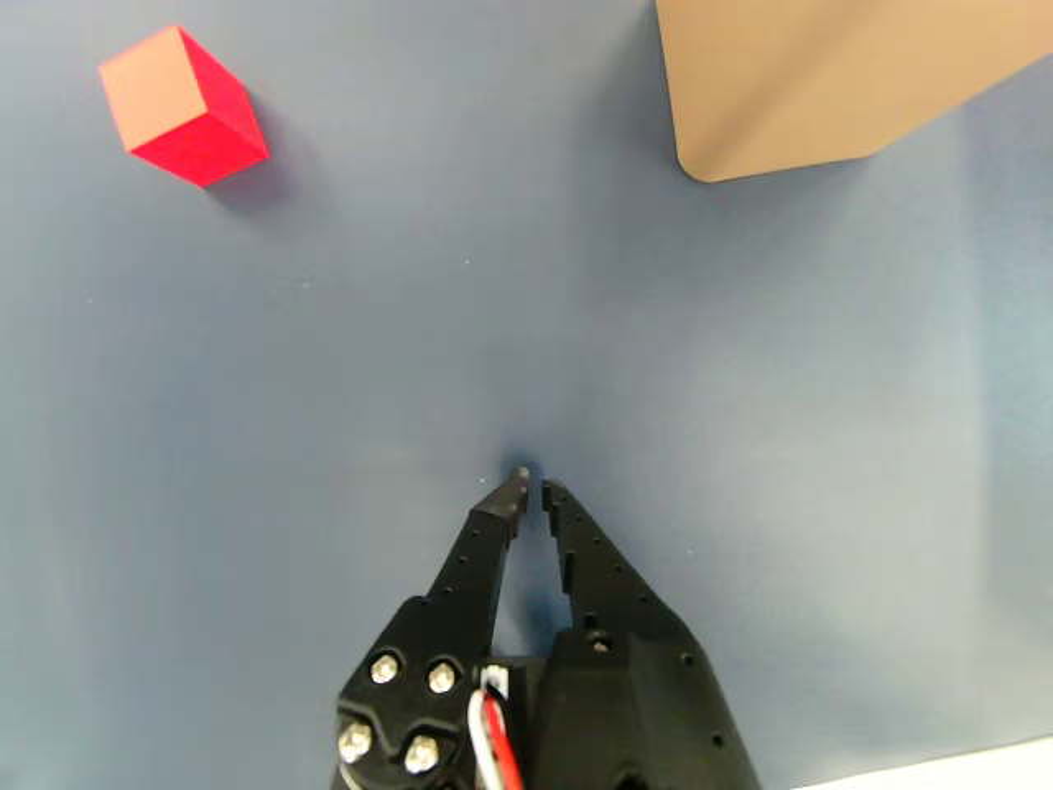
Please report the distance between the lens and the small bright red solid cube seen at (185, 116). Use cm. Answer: Approximately 11.2 cm.
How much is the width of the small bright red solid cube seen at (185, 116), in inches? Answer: Approximately 1.6 in.
